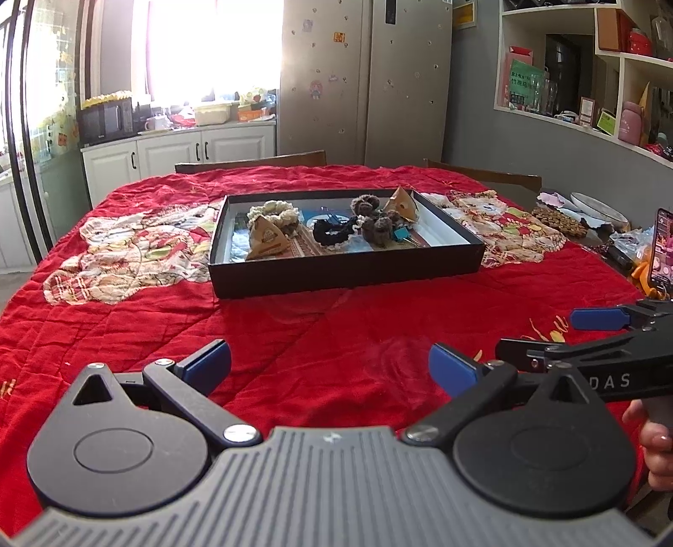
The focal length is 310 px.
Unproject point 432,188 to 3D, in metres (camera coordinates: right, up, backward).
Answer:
(0.221, 0.177, -0.661)

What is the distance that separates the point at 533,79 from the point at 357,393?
147.7cm

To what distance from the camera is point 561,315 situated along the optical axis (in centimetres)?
29.2

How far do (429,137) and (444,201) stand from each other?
119.1 cm

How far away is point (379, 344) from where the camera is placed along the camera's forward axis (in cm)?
26.1

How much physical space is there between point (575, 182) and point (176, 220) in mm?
1228

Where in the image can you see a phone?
[663,253]

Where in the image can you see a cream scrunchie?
[274, 213]

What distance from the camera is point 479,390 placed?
7.6 centimetres

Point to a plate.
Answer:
(600, 208)

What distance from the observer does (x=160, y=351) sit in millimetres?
239

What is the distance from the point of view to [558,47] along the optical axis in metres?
0.99

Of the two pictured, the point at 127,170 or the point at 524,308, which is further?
the point at 127,170

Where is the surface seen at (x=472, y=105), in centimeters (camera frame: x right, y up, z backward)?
(73.3, 85.1, -137.6)

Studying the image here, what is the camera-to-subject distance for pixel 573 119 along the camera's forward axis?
2.858 ft

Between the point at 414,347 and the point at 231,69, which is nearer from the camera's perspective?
the point at 414,347

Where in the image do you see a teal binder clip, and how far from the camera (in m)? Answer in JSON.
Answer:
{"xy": [402, 234], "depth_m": 0.426}

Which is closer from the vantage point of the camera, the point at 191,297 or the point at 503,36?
the point at 191,297

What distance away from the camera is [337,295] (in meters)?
0.32

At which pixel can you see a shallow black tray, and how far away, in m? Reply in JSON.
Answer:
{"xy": [345, 274], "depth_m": 0.326}

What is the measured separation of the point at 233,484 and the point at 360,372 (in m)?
0.20

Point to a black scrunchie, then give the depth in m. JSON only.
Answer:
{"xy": [332, 230], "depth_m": 0.423}

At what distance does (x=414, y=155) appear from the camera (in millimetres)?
1617
